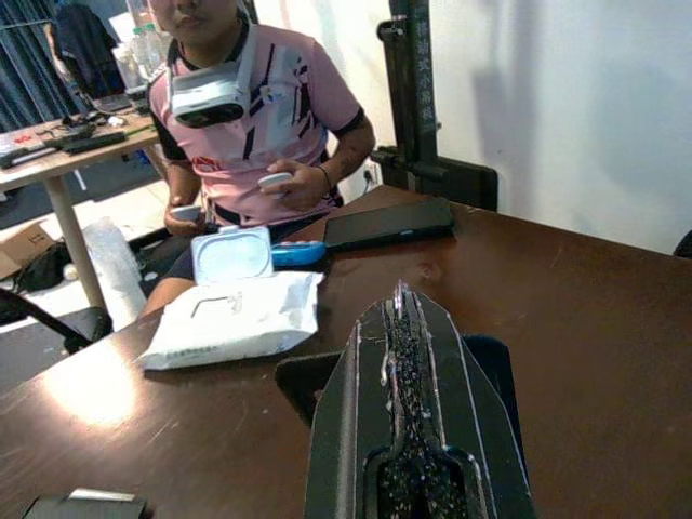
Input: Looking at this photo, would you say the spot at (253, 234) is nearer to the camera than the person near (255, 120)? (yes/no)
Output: yes
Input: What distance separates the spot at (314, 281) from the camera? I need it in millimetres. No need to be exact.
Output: 447
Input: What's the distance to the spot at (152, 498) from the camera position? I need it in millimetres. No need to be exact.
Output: 293
